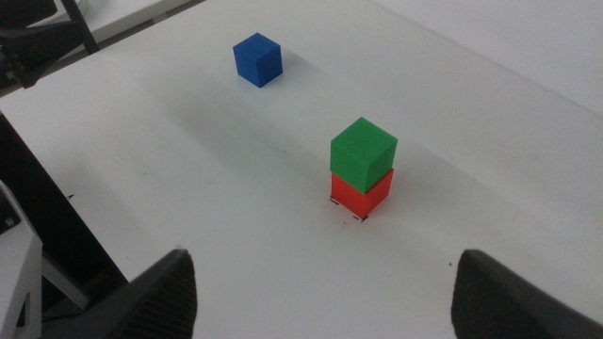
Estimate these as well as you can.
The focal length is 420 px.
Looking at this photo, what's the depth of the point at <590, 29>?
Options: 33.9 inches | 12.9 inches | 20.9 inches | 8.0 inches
20.9 inches
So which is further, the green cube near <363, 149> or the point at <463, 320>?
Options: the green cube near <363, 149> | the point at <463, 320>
the green cube near <363, 149>
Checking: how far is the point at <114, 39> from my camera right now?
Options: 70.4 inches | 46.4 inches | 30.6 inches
30.6 inches
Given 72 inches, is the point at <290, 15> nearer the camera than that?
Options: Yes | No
Yes
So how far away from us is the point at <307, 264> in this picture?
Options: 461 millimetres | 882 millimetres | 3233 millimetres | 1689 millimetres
461 millimetres
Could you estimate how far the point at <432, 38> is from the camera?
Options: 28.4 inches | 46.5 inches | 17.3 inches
28.4 inches
